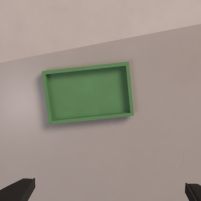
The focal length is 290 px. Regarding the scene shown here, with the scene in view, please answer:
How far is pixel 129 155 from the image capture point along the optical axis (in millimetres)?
337

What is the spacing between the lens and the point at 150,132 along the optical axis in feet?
1.090

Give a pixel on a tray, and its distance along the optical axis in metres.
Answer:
(88, 93), 0.324 metres

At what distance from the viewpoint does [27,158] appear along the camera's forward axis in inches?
13.43

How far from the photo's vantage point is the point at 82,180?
34.4 cm

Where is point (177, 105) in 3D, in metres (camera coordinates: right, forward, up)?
(0.088, 0.327, -0.006)

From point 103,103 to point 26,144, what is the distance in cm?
10.3

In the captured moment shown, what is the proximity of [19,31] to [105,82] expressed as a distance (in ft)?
0.365

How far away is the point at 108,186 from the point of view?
0.344 m

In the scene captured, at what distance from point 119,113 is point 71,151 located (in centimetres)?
7.4

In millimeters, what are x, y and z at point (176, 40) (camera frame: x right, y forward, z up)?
(83, 315, 66)

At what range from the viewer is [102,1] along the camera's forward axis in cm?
31.1

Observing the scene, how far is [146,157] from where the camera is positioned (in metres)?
0.337

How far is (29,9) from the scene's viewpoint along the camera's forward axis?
315 millimetres
